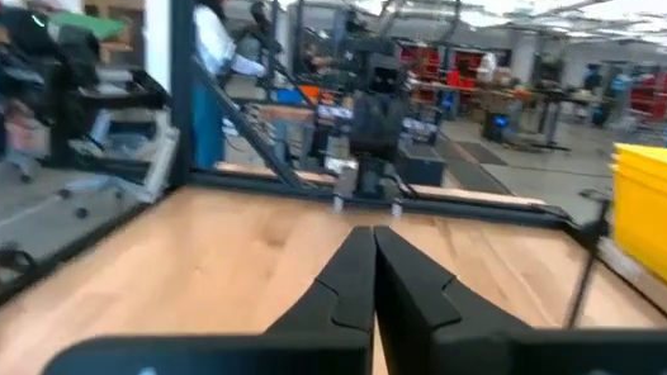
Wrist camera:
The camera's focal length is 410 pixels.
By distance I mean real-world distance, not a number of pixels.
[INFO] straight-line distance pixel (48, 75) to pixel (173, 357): 0.880 meters
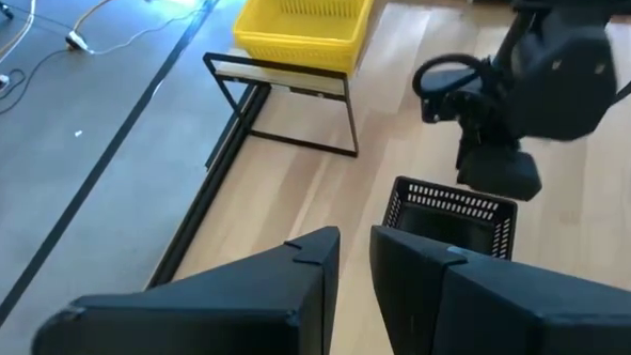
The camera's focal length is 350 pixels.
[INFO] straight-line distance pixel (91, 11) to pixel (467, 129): 3.074 meters
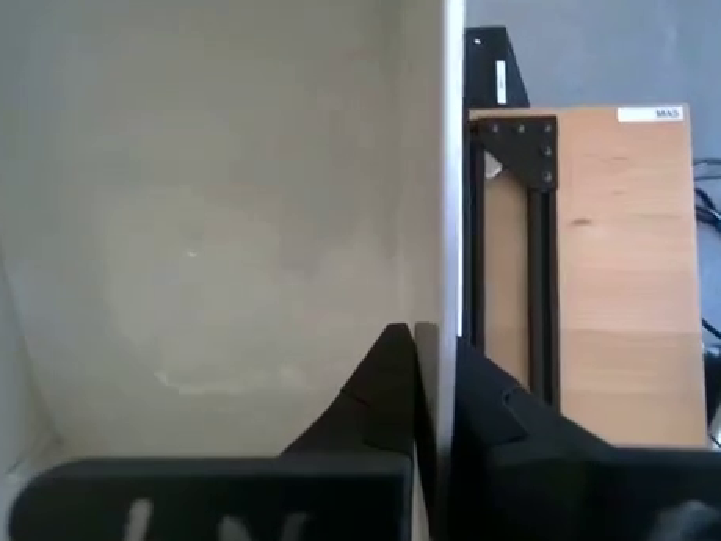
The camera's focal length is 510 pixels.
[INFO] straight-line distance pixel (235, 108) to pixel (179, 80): 0.018 meters
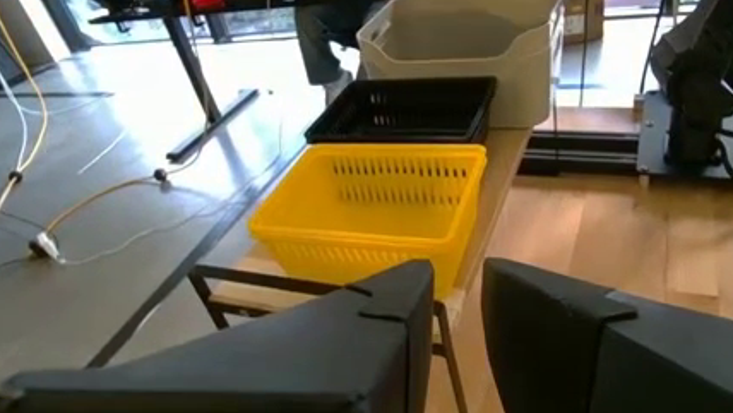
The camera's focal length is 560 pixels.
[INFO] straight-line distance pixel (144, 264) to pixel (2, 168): 1.764 meters
